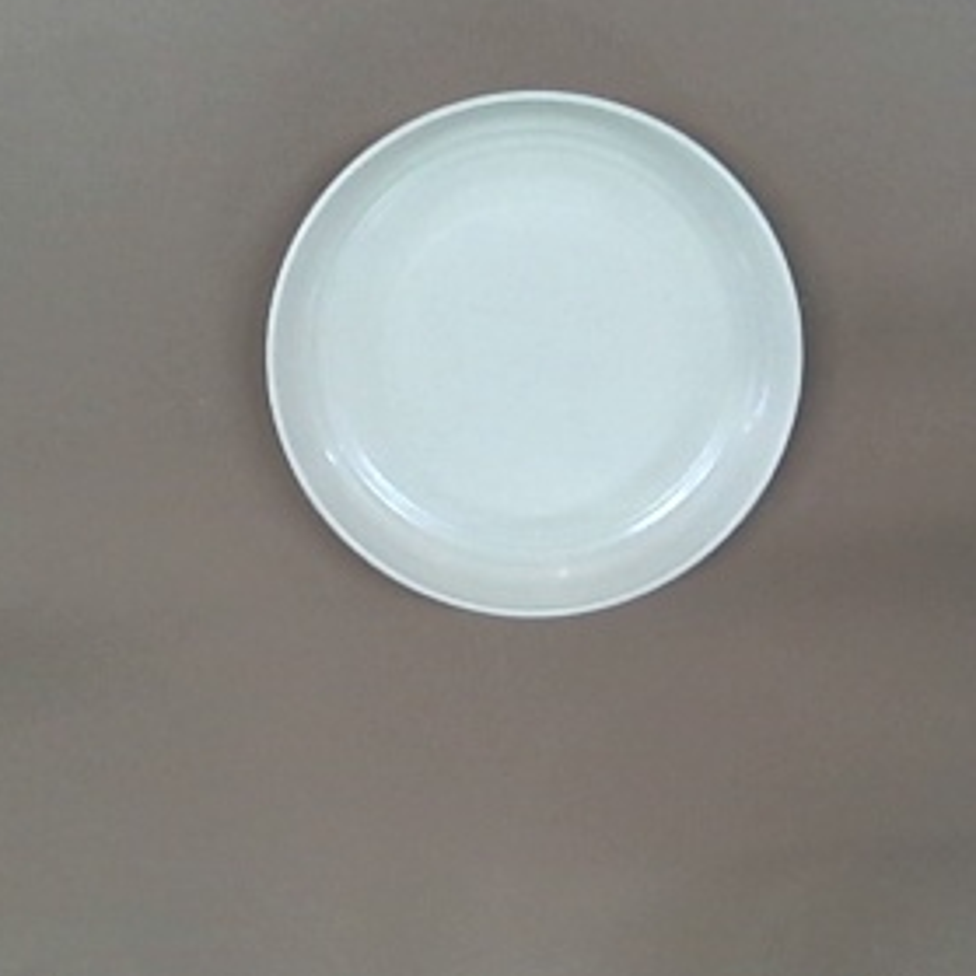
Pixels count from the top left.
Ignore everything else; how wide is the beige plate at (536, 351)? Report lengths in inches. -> It's about 7.8 inches across.
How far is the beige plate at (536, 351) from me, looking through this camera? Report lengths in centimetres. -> About 52.0 centimetres.
